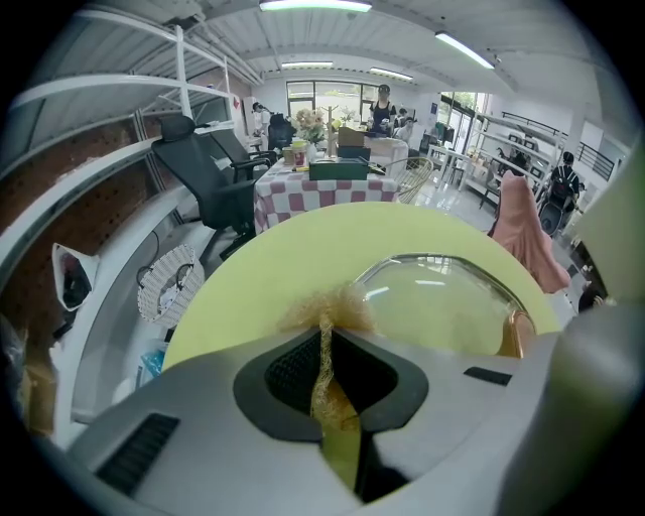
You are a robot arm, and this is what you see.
Does the scrubber at (332, 306) or pixel (364, 151) sit farther from the camera?
pixel (364, 151)
Does pixel (455, 333) or the lid at (443, 297) sit farther from the camera?
lid at (443, 297)
Does pixel (461, 196) or pixel (198, 178) sit farther from the camera?
pixel (461, 196)
Does pixel (195, 169) or pixel (347, 175) sit farther from the camera?
pixel (195, 169)
distance from camera to pixel (380, 366)? Report lengths in centimetres. Just the number.
6.2
How far do you reckon the lid at (443, 297) is from the scrubber at (332, 306)? Report lengths in centimetres. Just the number.
14.7
